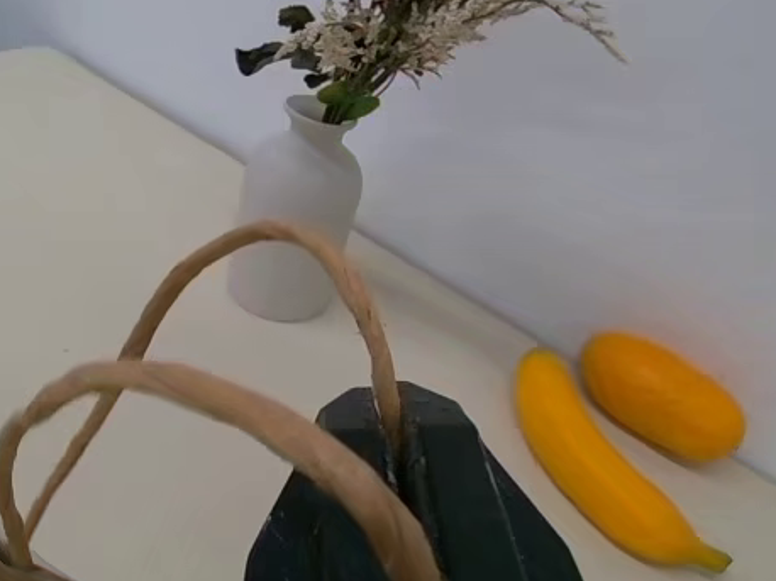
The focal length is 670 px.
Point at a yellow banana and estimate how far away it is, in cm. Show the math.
Location: (582, 461)
Endpoints: (516, 372), (680, 564)
Size in the image = √((680 - 516)² + (564 - 372)²) = 253 px
Real size ≈ 15.2 cm
Distance from the camera = focal length × real size / size in the image = 670 × 15.2 / 253 = 40.3 cm
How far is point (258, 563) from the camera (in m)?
0.064
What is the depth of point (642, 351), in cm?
46.2
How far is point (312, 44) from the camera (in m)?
0.311
